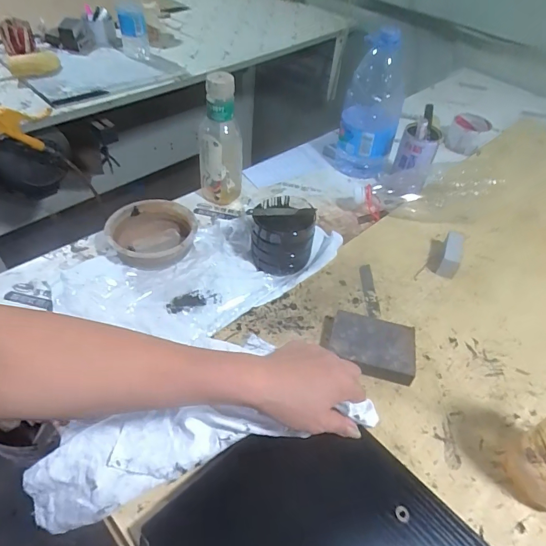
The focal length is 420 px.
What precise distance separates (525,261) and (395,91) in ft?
1.18

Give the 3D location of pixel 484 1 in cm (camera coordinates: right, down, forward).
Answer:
(63.5, -81.7, 125.0)

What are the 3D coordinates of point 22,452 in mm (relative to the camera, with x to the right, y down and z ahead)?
(-569, 408, 944)

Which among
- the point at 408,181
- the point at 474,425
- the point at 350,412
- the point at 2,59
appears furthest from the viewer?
the point at 2,59

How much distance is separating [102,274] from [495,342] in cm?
54.7

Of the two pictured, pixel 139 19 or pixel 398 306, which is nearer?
pixel 398 306

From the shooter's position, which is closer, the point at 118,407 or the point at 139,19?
the point at 118,407

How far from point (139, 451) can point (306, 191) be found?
0.54 m

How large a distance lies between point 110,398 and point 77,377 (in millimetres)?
32

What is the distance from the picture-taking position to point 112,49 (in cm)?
124.3

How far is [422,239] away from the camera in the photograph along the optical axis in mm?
681

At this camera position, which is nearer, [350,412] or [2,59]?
[350,412]

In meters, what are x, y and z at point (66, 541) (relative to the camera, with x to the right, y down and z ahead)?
(-0.567, 0.734, 1.139)

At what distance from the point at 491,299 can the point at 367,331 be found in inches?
9.02

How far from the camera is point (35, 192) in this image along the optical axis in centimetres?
108.7

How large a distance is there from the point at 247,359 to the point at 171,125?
158.3 centimetres

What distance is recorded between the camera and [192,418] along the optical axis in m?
0.40

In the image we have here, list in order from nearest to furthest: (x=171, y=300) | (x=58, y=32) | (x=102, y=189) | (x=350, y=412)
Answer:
1. (x=350, y=412)
2. (x=171, y=300)
3. (x=58, y=32)
4. (x=102, y=189)

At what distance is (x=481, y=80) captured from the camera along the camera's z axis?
1189 mm

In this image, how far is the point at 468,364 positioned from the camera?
20.41 inches

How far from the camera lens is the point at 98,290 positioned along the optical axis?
1.896 ft

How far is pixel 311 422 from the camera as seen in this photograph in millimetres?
379

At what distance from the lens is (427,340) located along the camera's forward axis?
540 mm
